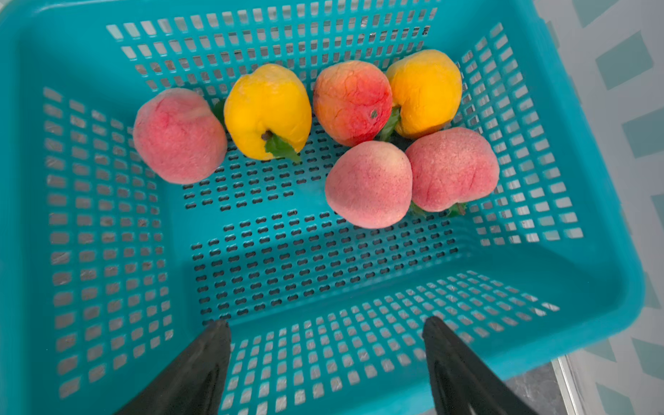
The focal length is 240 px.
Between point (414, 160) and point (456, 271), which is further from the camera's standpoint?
point (456, 271)

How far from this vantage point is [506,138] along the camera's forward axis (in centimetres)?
21.4

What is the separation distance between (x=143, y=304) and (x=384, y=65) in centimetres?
28.4

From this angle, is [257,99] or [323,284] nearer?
[257,99]

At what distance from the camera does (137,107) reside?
0.204m

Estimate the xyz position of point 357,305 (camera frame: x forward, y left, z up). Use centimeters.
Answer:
(21.4, -2.2, -7.9)

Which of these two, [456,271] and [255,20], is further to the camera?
[456,271]

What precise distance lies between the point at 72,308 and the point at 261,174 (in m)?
0.156

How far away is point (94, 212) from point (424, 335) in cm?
20.5

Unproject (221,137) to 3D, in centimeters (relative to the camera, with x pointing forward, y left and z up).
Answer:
(20.4, 9.5, 5.6)

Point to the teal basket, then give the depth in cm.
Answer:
(601, 292), 15.9 cm

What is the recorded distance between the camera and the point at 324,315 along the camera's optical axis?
20.7 centimetres

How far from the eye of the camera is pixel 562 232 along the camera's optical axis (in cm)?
18.8

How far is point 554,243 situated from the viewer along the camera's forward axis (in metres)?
0.193

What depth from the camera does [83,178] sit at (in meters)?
0.152

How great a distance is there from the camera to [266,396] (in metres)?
0.138

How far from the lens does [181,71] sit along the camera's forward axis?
194 mm

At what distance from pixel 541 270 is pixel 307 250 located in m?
0.191
